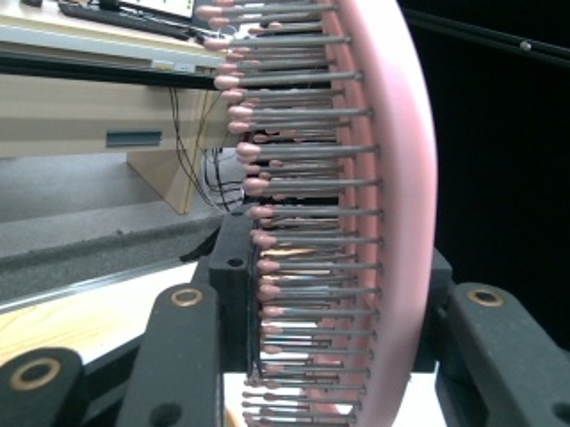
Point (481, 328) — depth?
2.5 inches
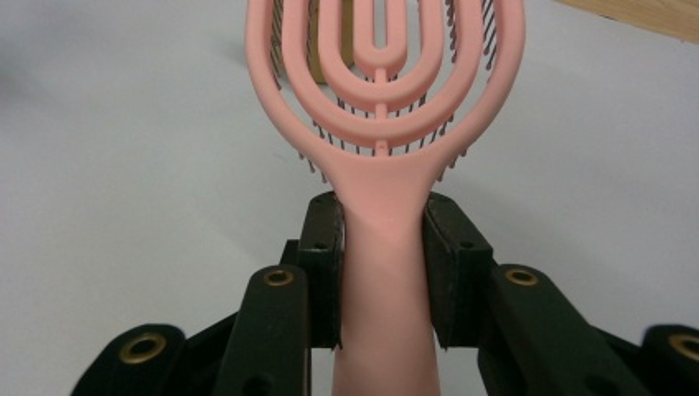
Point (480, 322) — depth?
2.9 inches
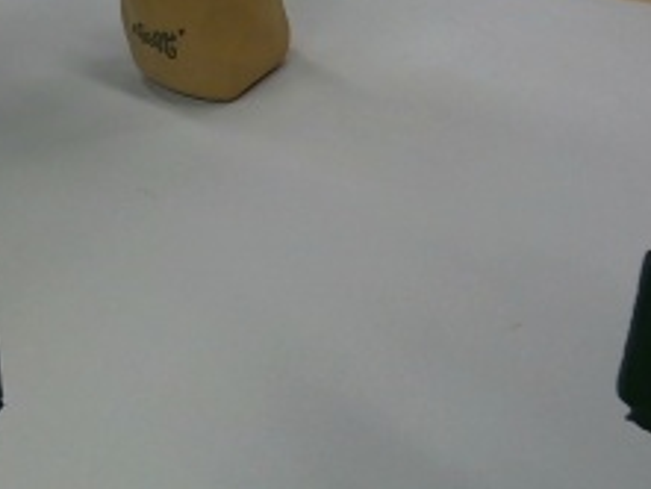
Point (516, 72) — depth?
12.0 inches
